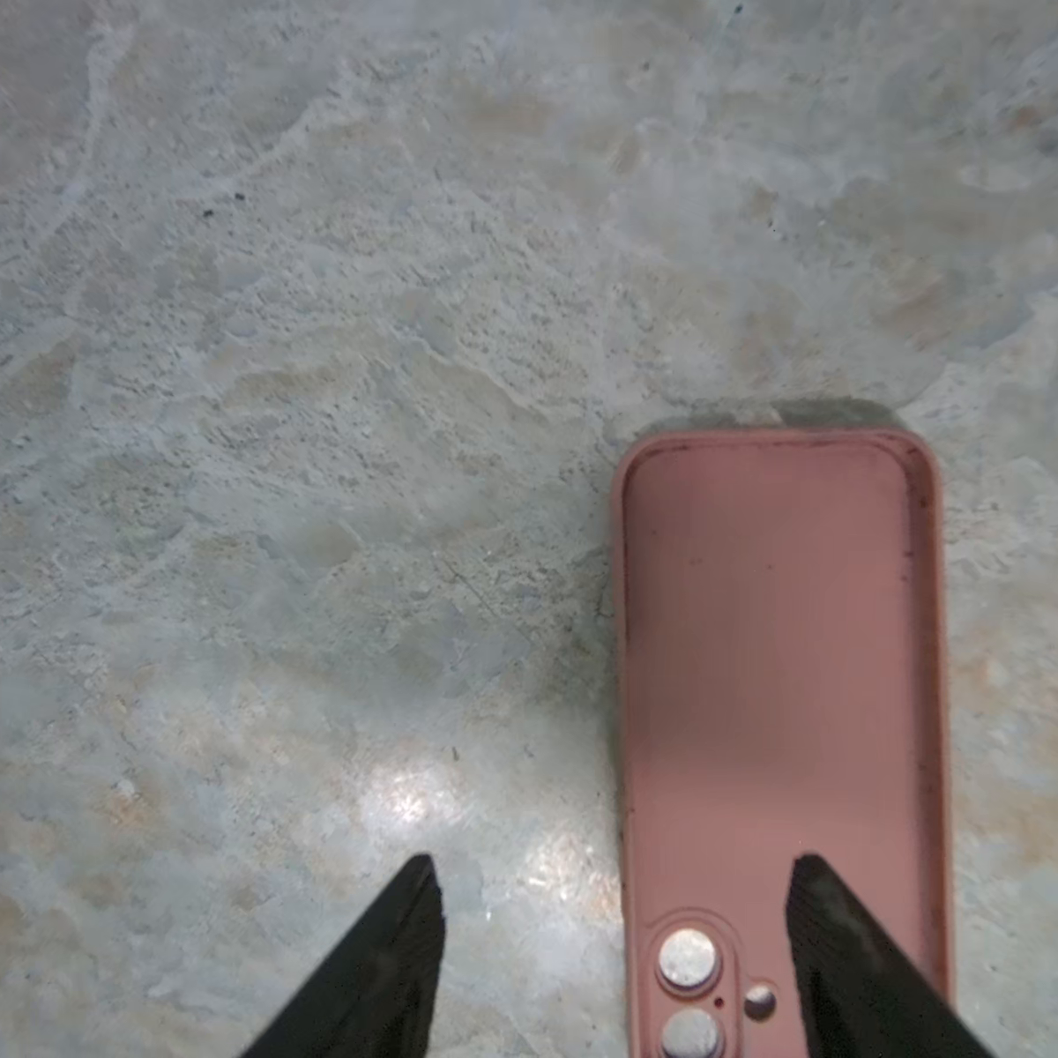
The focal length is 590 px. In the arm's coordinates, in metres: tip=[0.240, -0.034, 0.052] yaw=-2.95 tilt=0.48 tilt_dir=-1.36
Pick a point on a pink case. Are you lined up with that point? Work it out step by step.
Pink case: at (775, 642)
Where the gripper would land: (606, 774)
Error right in the picture: about 0.040 m
Error up in the picture: about 0.030 m
Picture right, in the arm's axes = (cos(yaw), sin(yaw)) = (cos(-2.95), sin(-2.95)) = (-0.982, -0.190)
Picture up, in the arm's axes = (-sin(yaw), cos(yaw)) = (0.190, -0.982)
Move = error right * picture right + error up * picture up = 0.040 * (-0.982, -0.190) + 0.030 * (0.190, -0.982) = (-0.034, -0.037) m
Goal = tip + move = (0.240, -0.034) + (-0.034, -0.037) = (0.206, -0.071) m
Distance to move = sqrt((-0.034)^2 + (-0.037)^2) = 0.050 m
Lined up (within 0.02 m)? 0.050 >= 0.02, so no
